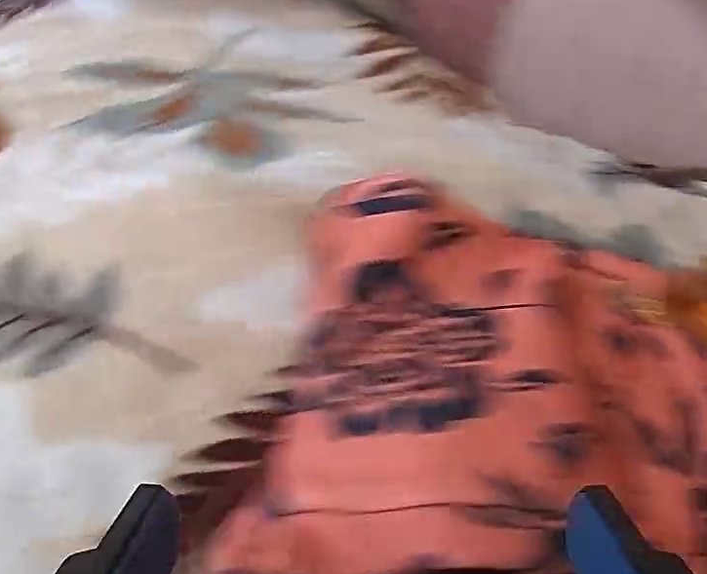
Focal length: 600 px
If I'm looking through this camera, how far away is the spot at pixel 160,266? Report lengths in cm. ~23.7 cm
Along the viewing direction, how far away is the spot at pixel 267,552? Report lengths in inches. ~6.4 in
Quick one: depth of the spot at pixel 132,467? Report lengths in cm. ~18.1 cm
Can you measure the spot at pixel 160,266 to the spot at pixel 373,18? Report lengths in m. ~0.283 m
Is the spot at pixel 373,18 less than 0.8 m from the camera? yes
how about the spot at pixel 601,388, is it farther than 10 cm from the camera yes
